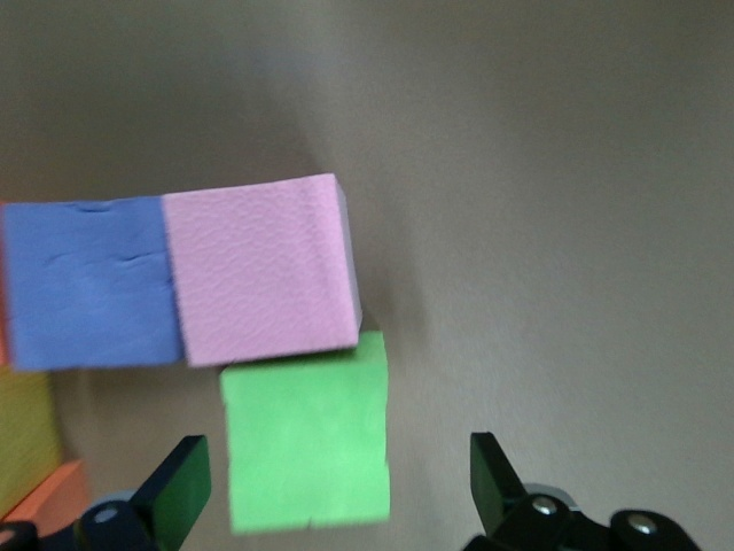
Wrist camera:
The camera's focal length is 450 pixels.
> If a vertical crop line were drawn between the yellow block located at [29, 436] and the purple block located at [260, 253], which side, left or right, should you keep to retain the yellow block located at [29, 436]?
left
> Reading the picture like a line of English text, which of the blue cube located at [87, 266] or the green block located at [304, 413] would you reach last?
the green block
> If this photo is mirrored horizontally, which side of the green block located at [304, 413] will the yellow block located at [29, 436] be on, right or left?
right
